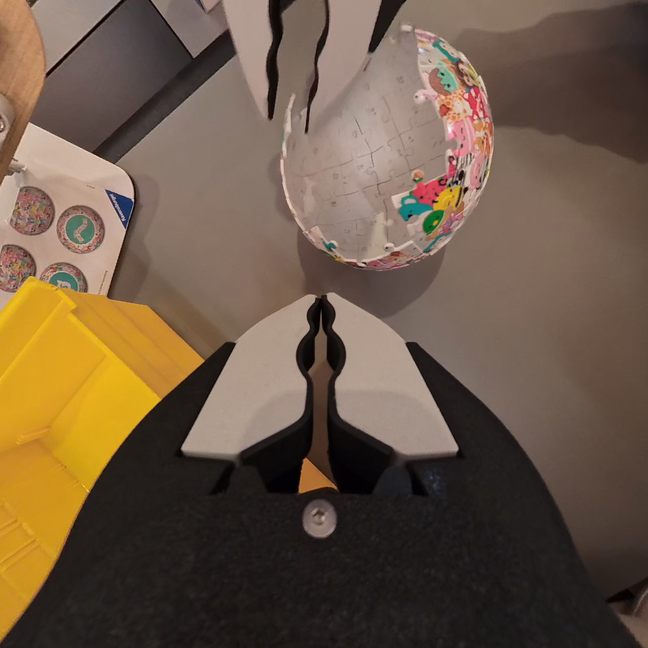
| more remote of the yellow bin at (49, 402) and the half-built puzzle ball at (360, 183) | The yellow bin. |
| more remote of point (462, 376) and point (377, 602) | Point (462, 376). |
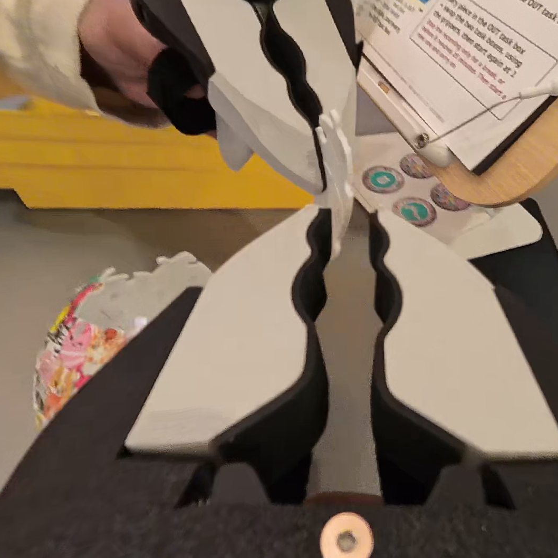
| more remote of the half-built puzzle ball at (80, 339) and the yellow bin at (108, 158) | The yellow bin. |
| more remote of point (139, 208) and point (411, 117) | Point (139, 208). |
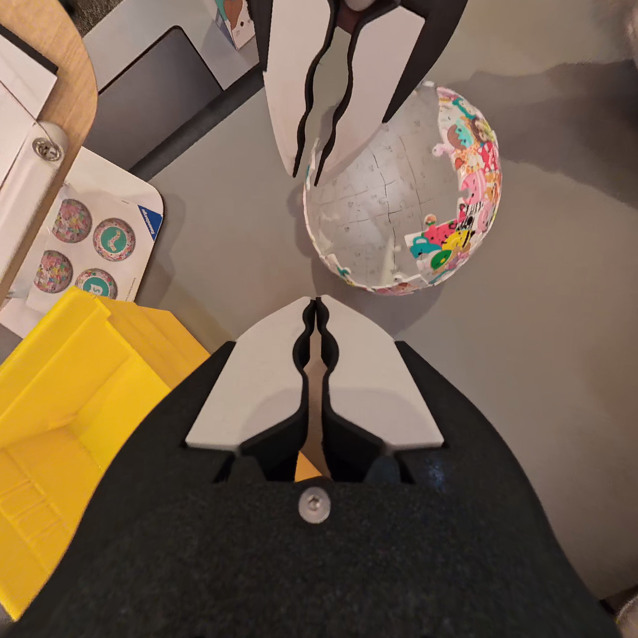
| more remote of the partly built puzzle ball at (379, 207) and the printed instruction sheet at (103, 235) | The printed instruction sheet. |
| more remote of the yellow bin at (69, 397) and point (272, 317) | The yellow bin at (69, 397). |
